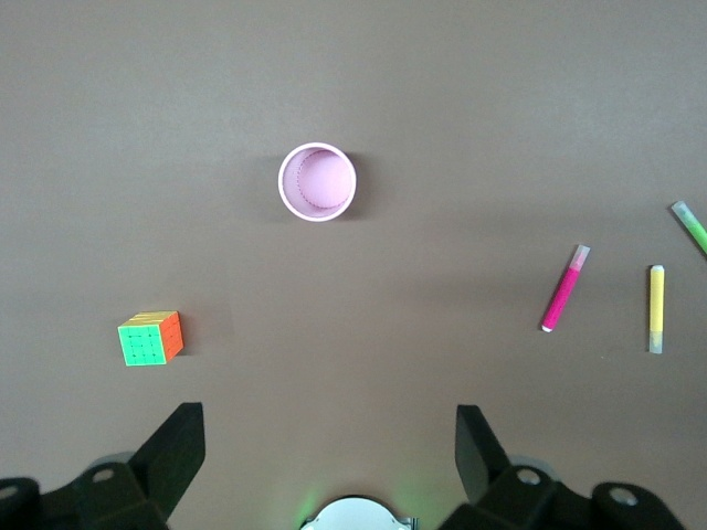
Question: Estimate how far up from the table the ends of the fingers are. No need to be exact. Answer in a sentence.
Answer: The drop is 45 centimeters.

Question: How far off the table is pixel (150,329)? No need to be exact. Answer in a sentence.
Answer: Its height is 6 centimeters.

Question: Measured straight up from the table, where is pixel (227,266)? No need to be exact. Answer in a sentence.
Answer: Its height is 0 centimeters.

